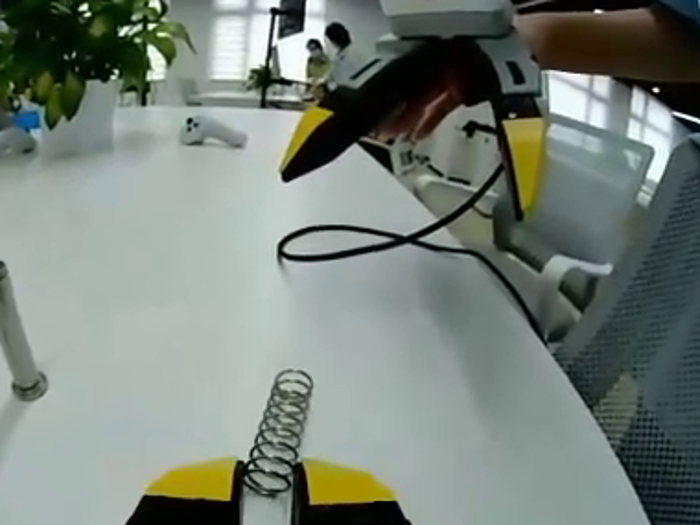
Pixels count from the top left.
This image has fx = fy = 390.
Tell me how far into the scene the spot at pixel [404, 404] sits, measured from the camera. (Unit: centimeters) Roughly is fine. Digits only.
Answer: 16
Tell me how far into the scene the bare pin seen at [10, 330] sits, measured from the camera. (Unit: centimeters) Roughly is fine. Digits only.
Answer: 10
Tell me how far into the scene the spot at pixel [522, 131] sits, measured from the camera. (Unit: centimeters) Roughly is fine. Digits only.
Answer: 16
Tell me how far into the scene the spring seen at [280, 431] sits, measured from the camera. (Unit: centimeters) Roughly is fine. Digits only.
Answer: 13
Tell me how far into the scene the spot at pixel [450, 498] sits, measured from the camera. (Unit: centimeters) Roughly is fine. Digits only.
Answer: 12
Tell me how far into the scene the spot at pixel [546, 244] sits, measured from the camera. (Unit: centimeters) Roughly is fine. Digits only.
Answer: 100
